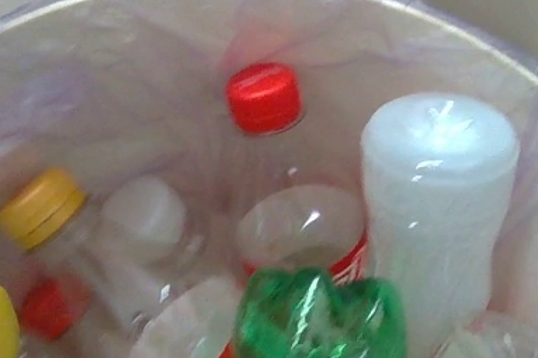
1. If the green bottle @ [319, 346] tows the yellow cap @ [51, 198] behind it, which way is the pair heading in the image, right or left?
right
2. When the gripper slides sideways to push the yellow cap @ [51, 198], which side of the gripper trails, left or right, from the camera's view?
right
